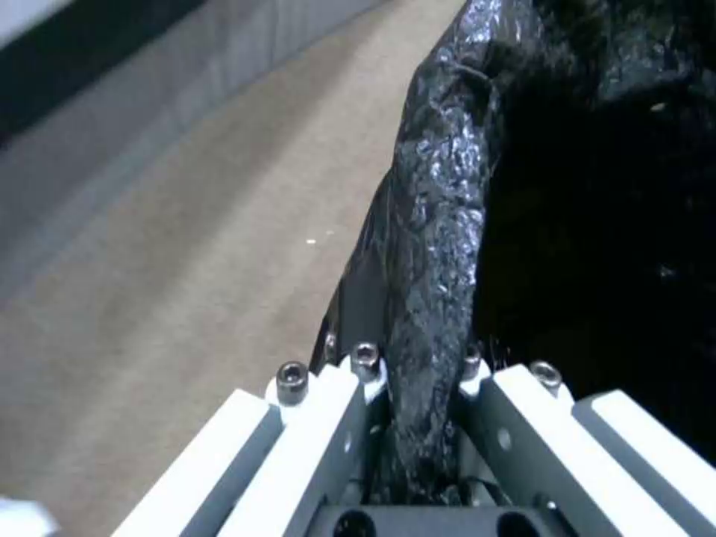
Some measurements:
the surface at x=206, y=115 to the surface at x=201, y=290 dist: 0.25 m
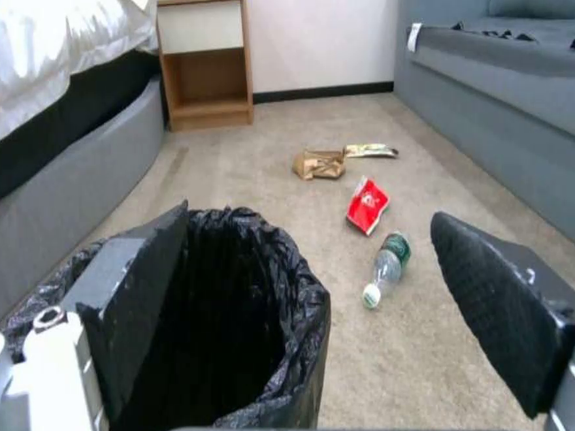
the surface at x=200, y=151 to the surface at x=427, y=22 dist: 1.22 m
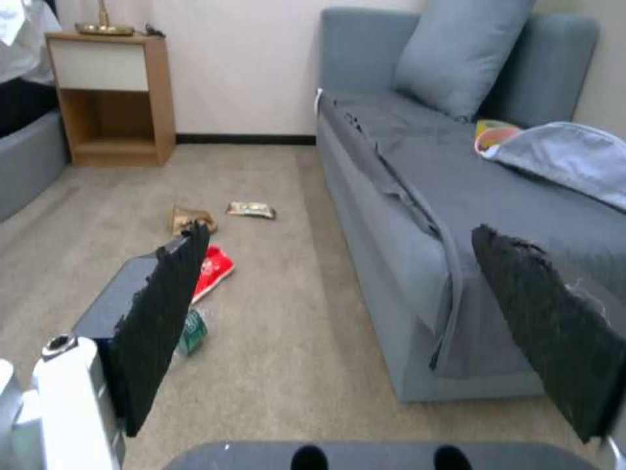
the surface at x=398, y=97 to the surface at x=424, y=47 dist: 0.18 m
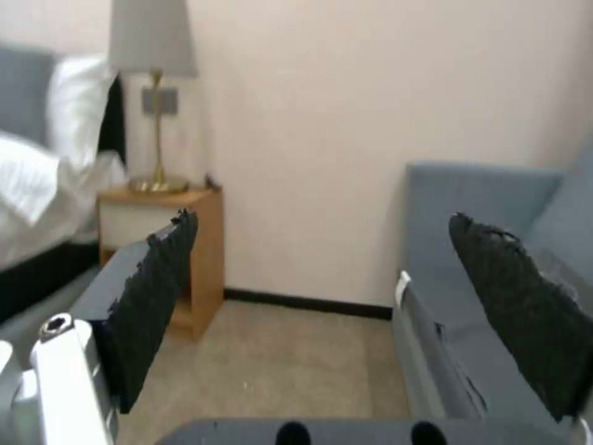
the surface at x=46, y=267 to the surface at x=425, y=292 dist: 1.24 m
